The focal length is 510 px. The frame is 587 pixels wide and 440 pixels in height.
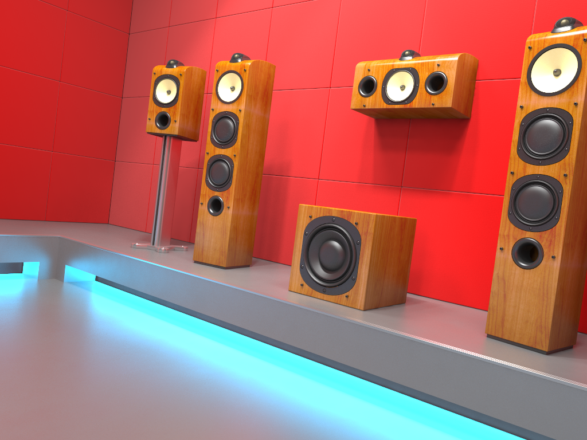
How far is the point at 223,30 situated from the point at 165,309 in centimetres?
186

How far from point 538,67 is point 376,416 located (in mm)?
1212

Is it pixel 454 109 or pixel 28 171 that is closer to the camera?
pixel 454 109

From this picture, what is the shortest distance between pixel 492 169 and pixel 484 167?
0.04 metres

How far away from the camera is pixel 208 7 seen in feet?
11.2

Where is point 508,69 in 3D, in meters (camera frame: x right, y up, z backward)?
(0.92, 0.65, -2.18)

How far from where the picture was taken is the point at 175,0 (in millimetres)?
3638

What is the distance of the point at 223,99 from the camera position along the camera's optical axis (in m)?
2.47

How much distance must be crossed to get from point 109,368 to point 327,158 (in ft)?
5.14

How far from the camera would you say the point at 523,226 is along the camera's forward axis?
162 cm

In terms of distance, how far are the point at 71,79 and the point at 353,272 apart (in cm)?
282

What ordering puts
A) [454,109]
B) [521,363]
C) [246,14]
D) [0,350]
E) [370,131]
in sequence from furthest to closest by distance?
[246,14] > [370,131] > [454,109] > [0,350] > [521,363]

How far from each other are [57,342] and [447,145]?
1.82m

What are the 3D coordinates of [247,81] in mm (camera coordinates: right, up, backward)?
(-218, 657, -2404)

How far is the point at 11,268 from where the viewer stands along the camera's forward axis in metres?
2.93

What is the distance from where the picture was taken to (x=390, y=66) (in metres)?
2.27

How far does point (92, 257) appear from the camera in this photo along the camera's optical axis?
2.70 m

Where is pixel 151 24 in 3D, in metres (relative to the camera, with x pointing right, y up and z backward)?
(-1.07, 1.46, -3.81)

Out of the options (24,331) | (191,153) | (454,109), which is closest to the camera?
(24,331)

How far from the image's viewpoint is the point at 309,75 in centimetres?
285

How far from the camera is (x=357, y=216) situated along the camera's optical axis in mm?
1897

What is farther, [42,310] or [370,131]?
[370,131]

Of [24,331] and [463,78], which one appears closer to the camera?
[24,331]
